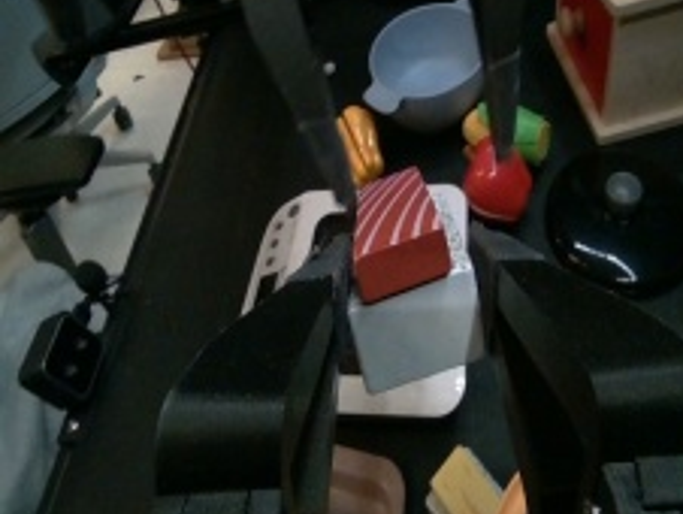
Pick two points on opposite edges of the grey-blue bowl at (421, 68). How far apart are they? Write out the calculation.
Real size ≈ 11.6 cm
Edges: (410, 10), (432, 129)
Apparent size = √((432 − 410)² + (129 − 10)²) = 121 px
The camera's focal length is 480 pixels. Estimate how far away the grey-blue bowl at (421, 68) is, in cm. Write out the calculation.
Distance = focal length × real size / apparent size = 480 × 11.6 / 121 = 46.0 cm
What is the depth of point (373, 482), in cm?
29.9
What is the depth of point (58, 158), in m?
0.72
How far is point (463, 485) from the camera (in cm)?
26.7
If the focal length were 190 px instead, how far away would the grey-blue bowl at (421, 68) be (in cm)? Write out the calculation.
Distance = focal length × real size / apparent size = 190 × 11.6 / 121 = 18.2 cm
